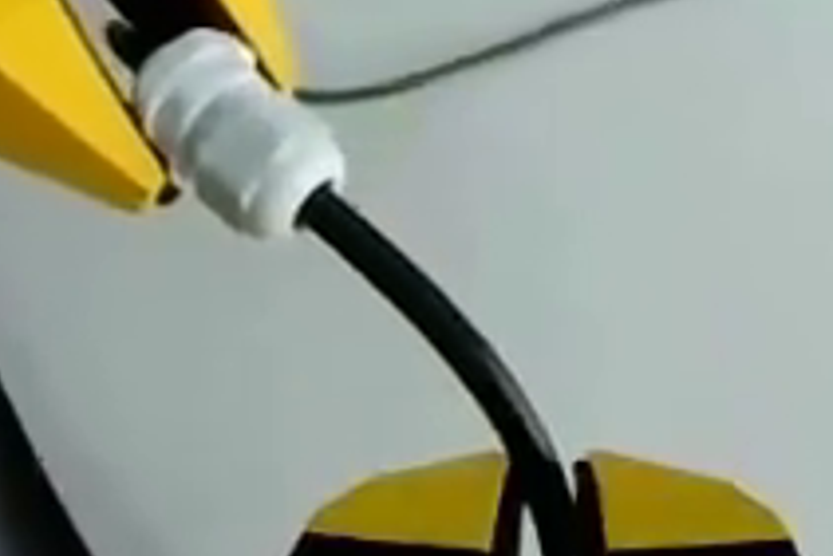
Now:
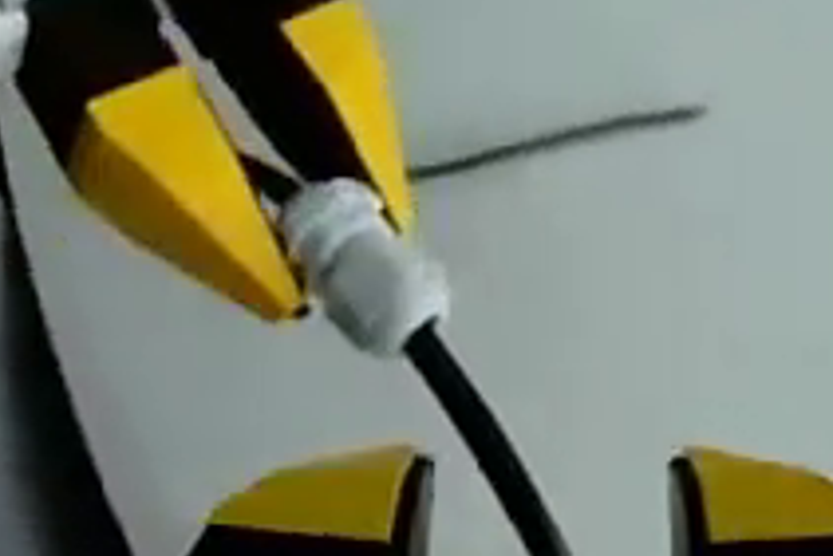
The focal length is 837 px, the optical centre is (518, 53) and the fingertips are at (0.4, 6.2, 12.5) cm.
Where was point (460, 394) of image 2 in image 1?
[388, 263]
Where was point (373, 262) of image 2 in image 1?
[246, 123]
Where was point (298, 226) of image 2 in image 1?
[153, 92]
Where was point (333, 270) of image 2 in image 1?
[199, 139]
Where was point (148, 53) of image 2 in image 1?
out of view
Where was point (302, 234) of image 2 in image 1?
[158, 100]
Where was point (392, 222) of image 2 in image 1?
[270, 78]
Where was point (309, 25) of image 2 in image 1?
out of view
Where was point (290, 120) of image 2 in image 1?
out of view
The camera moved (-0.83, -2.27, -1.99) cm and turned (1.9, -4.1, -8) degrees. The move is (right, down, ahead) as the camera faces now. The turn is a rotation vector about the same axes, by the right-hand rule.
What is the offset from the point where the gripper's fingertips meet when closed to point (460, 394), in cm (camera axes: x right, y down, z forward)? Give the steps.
In image 1: (388, 263)
Lens distortion: too large to triangulate
Estimated depth ≈ 12.8 cm
Right of the camera ≈ -1.0 cm
Down from the camera ≈ 5.5 cm
Offset = (right, down, depth) - fingertips = (-1.0, 5.5, 12.8) - (0.4, 6.2, 12.5) = (-1.4, -0.7, 0.3) cm
Is that point where the fingertips would close? yes
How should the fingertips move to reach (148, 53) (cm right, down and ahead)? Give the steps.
In image 1: out of view, so can't triangulate
Estimated depth ≈ 13.2 cm
Right of the camera ≈ -6.3 cm
Down from the camera ≈ 0.0 cm
Offset = (right, down, depth) - fingertips = (-6.3, 0.0, 13.2) - (0.4, 6.2, 12.5) = (-6.7, -6.2, 0.7) cm
Is that point where the fingertips would close? no
